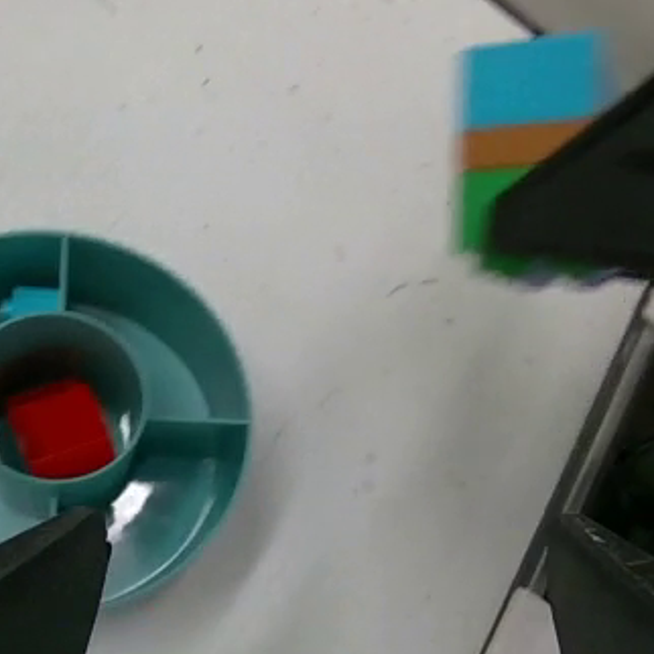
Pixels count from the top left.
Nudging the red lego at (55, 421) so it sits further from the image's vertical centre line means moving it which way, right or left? left
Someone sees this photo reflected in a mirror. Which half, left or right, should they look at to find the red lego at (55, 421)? right
